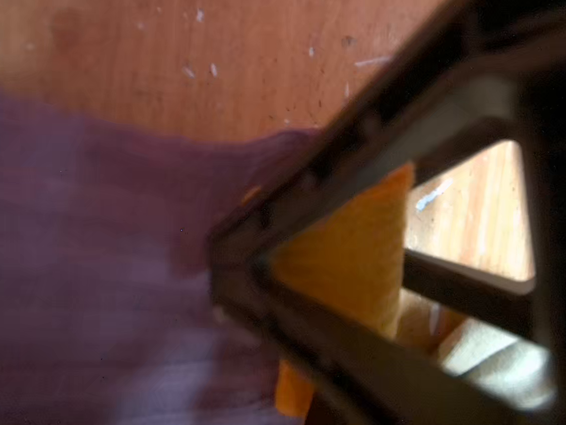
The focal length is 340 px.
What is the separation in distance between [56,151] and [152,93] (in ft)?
0.08

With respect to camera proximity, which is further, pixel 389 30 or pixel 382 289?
pixel 389 30

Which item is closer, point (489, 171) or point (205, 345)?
point (205, 345)

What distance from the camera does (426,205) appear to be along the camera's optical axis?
0.396ft

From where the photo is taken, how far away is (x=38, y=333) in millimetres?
94

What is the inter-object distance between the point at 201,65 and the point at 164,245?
0.04m

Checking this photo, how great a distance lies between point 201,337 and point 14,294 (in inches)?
1.69

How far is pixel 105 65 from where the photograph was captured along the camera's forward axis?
3.40 inches

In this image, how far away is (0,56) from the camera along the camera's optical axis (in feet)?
0.27

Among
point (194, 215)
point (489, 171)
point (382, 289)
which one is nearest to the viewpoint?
point (382, 289)

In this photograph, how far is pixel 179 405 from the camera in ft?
0.35

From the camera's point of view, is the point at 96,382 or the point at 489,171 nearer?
the point at 96,382

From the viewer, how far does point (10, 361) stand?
93 millimetres

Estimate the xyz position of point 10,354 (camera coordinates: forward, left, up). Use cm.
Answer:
(9.3, 6.0, -3.0)

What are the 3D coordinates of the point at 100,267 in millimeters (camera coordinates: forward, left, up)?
(95, 43, -12)

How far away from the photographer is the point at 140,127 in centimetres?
9.1

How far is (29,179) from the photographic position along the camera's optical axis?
0.09m

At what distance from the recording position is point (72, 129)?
8.7 centimetres

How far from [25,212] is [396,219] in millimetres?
83

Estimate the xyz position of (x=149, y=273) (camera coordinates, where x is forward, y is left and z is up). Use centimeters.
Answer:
(9.8, 3.3, -1.4)

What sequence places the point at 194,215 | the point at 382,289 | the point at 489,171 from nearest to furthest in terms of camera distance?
1. the point at 382,289
2. the point at 194,215
3. the point at 489,171

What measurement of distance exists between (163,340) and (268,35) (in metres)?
0.08

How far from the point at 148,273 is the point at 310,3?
8.3cm
